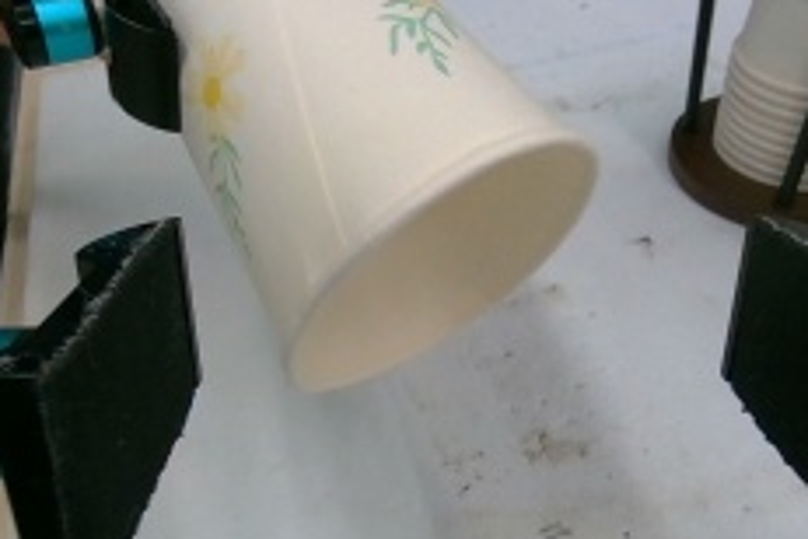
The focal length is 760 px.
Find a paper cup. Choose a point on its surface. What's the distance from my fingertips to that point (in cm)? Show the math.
Where the fingertips would meet: at (461, 351), depth: about 11.2 cm
Paper cup: at (400, 180), depth: about 11.2 cm
Forward = object depth - fingertip depth = 11.2 - 11.2 = 0.0 cm
Right of the fingertips: about -0.9 cm
Down from the fingertips: about -2.5 cm
Total distance = sqrt(forward^2 + right^2 + down^2) = sqrt(0.0^2 + (-0.9)^2 + (-2.5)^2) = 2.7 cm
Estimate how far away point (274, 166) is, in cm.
12.4
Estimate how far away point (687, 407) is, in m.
0.257
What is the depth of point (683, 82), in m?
0.417
